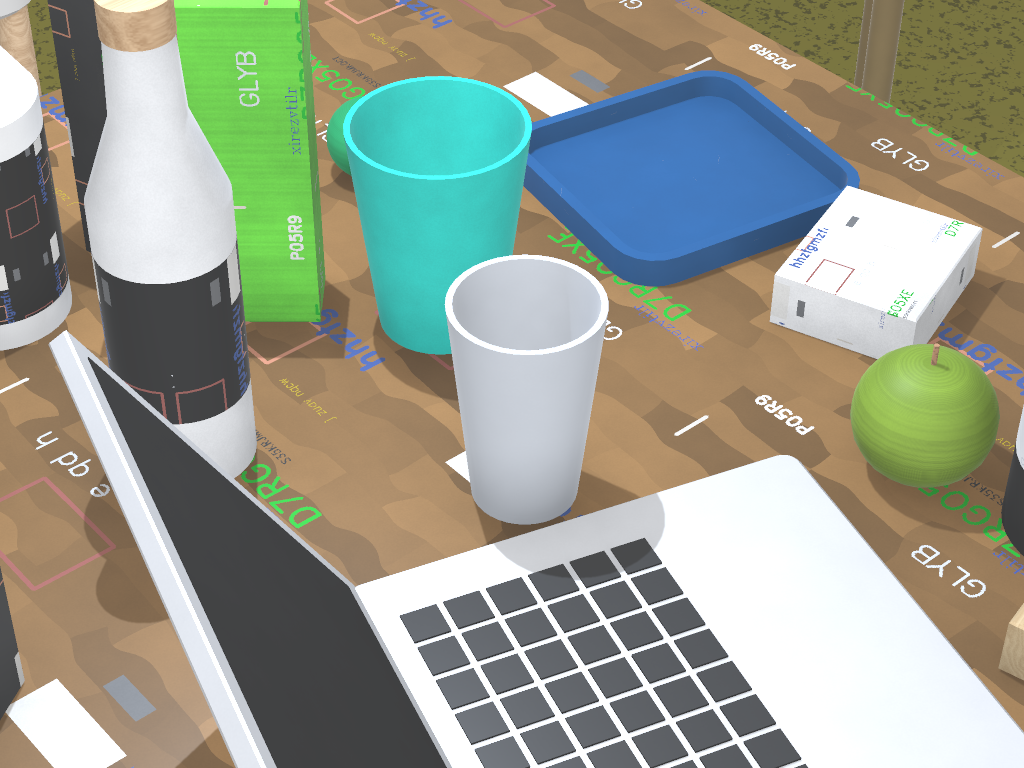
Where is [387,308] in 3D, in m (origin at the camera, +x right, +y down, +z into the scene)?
(-0.059, -0.036, 0.981)

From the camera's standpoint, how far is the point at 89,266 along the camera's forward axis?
3.409ft

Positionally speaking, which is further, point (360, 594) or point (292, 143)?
point (292, 143)

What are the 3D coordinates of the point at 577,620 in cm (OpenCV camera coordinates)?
(2.6, 9.5, 83.7)

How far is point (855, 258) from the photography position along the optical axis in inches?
39.26

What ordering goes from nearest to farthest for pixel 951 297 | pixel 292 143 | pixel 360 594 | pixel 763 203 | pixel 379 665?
pixel 379 665 → pixel 360 594 → pixel 292 143 → pixel 951 297 → pixel 763 203

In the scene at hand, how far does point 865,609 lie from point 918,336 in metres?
0.179

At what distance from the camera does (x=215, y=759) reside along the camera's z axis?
0.798 m

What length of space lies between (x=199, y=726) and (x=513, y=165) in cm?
28.6

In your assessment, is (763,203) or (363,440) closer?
(363,440)

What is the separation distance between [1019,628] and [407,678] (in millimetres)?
241

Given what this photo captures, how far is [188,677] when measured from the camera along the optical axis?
830mm

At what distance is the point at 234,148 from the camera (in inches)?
37.02

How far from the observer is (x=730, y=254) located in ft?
3.413

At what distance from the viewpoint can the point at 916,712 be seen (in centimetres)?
80.2

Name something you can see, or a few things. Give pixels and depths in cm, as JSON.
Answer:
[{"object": "cup", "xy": [525, 389], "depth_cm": 83.9}]

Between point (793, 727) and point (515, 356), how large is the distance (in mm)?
180

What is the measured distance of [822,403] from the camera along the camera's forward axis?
96.1cm
